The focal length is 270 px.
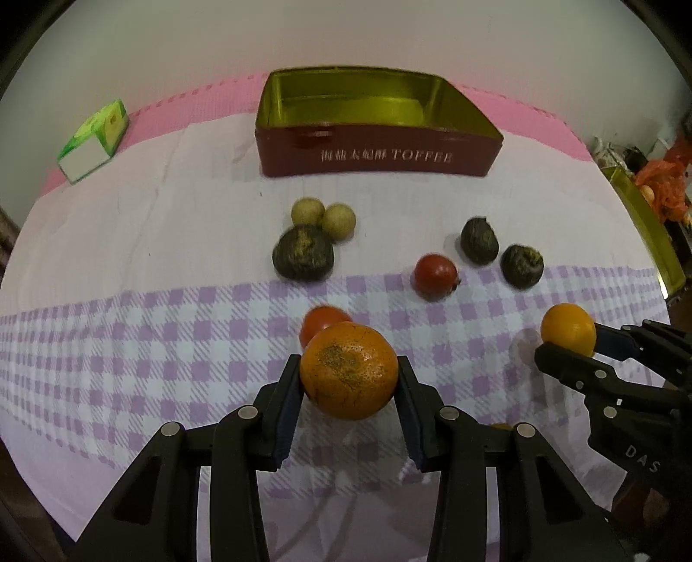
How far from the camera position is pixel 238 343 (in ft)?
0.505

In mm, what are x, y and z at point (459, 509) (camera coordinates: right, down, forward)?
(24, 47, 39)

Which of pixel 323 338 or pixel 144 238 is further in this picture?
pixel 144 238

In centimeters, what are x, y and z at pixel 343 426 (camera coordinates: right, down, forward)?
(-0.3, 7.6, 13.8)

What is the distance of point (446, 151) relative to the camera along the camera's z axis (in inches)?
8.13

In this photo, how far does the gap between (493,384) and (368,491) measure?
10.6 cm

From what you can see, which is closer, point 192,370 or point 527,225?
point 192,370

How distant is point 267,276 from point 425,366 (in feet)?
0.388

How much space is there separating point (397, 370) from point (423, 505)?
103 mm

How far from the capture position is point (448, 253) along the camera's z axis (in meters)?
0.192

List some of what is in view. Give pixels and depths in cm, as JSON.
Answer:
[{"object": "open red TOFFEE tin", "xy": [376, 156], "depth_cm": 20.8}]

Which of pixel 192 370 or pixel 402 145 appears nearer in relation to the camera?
pixel 192 370

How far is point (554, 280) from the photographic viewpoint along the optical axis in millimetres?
192

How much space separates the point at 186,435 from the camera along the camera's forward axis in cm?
6.4

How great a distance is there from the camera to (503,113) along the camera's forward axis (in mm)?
332

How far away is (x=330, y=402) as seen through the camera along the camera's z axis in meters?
0.094

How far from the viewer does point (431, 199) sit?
0.706 ft

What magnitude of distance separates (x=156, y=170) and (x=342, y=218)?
0.233 m
